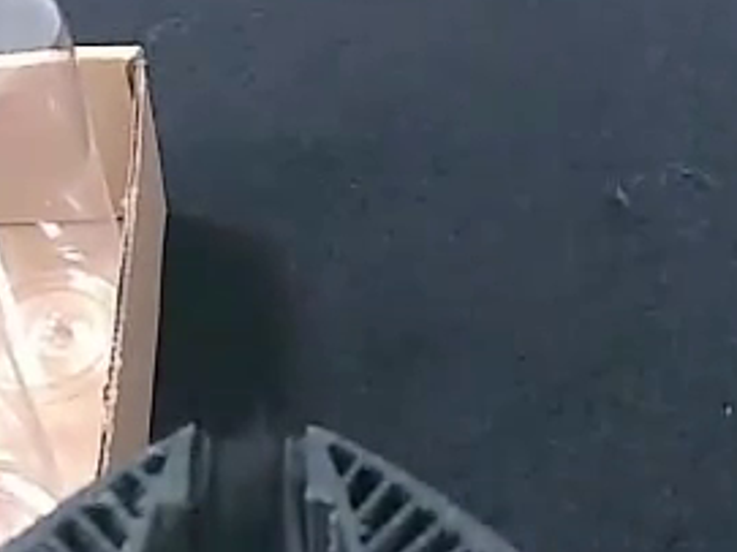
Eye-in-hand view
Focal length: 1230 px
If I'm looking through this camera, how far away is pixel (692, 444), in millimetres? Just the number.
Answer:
249
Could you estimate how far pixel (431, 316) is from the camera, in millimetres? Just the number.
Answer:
273
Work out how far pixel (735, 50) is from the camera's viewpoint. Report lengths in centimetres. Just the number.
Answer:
32.8
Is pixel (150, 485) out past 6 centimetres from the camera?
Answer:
Yep.
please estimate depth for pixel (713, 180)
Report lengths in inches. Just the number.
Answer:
11.7
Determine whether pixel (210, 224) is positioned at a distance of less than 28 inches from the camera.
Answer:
Yep.
